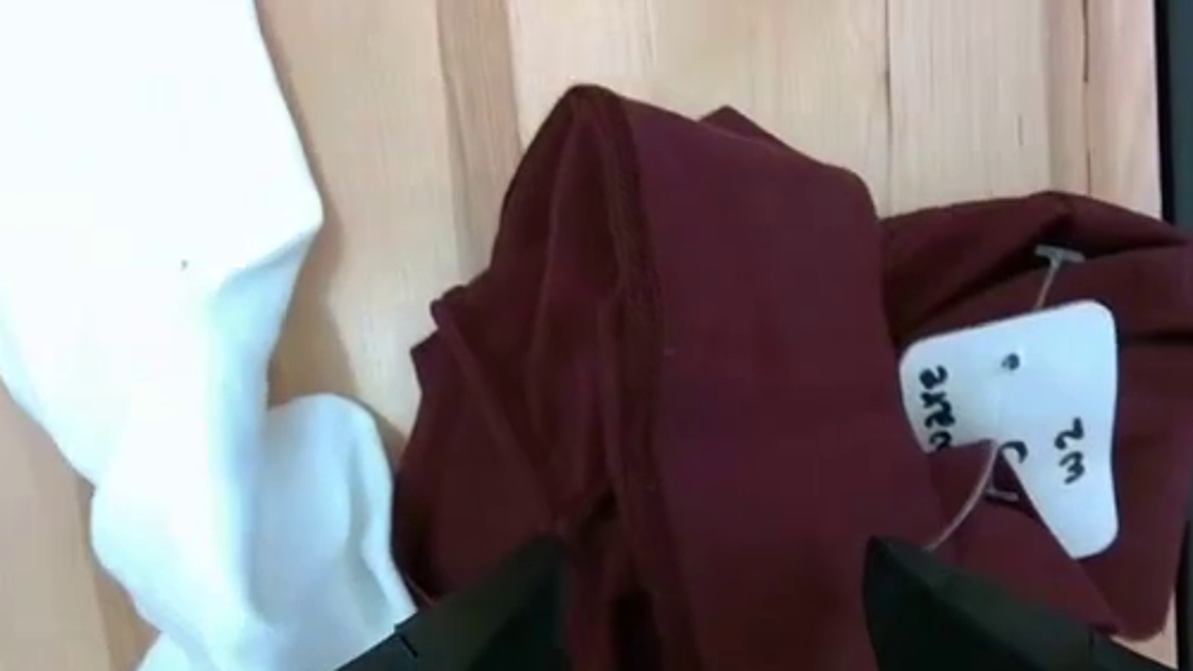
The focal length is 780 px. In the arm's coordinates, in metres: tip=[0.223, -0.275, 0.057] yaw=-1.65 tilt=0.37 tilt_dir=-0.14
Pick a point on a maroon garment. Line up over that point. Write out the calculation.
Maroon garment: at (700, 407)
Where the gripper would land: (704, 569)
Offset right in the picture ≈ 0.000 m
Offset up in the picture ≈ 0.024 m
Picture right, in the arm's axes = (cos(yaw), sin(yaw)) = (cos(-1.65), sin(-1.65)) = (-0.079, -0.997)
Picture up, in the arm's axes = (-sin(yaw), cos(yaw)) = (0.997, -0.079)
Move = offset right * picture right + offset up * picture up = 0.000 * (-0.079, -0.997) + 0.024 * (0.997, -0.079) = (0.024, -0.002) m
Goal = tip + move = (0.223, -0.275) + (0.024, -0.002) = (0.247, -0.277) m
Distance to move = sqrt(0.024^2 + (-0.002)^2) = 0.024 m
Lined up before the move (within 0.02 m)? 0.024 >= 0.02, so no
